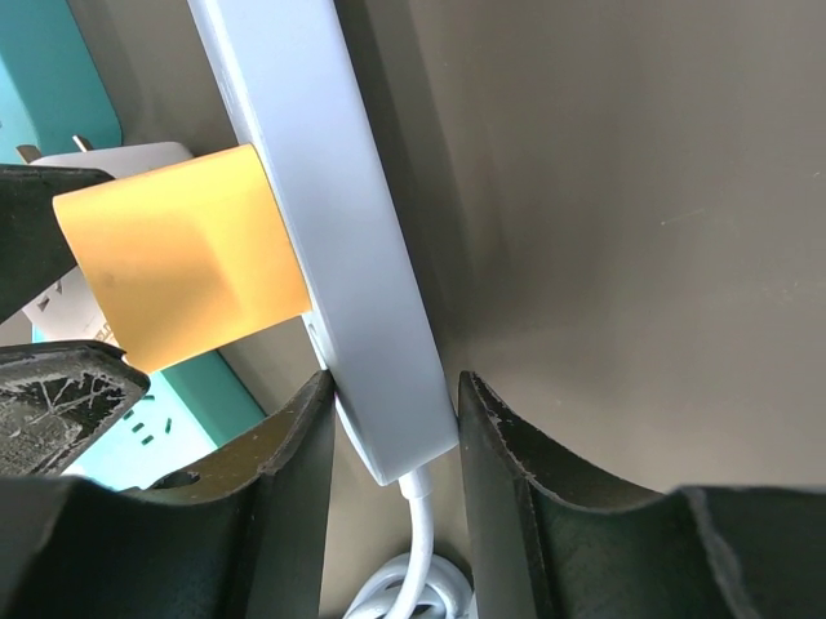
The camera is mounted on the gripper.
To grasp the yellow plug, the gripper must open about 4.4 centimeters.
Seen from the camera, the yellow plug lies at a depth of 11.2 centimeters.
